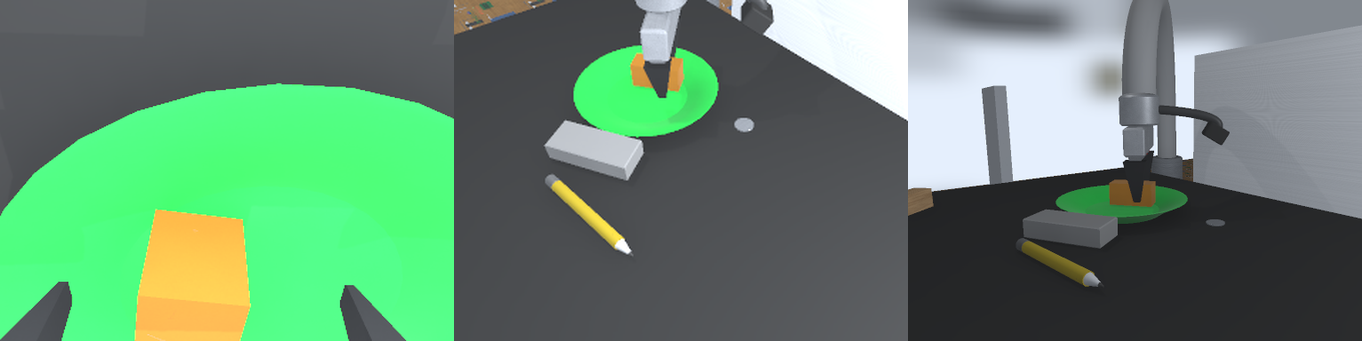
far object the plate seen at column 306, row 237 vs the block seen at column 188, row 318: plate
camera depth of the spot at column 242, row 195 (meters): 0.13
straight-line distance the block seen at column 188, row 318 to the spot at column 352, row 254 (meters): 0.07
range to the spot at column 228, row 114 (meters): 0.10
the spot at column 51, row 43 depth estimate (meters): 0.11
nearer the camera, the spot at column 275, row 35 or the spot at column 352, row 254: spot at column 275, row 35
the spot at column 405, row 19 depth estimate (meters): 0.10
